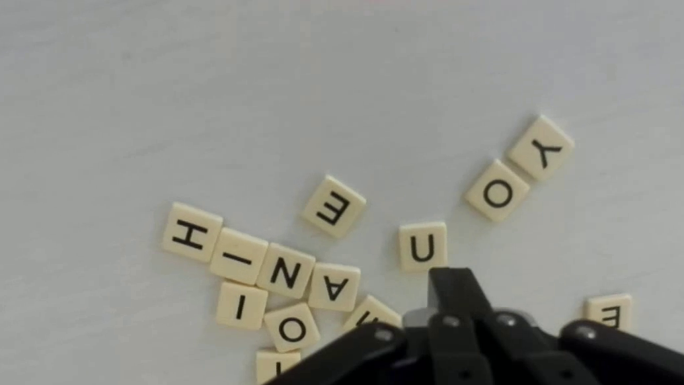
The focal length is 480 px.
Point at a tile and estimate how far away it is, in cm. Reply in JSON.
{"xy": [194, 225], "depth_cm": 17.6}
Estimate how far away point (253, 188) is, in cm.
17.7
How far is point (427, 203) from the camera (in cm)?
18.5
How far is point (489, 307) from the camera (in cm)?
13.9
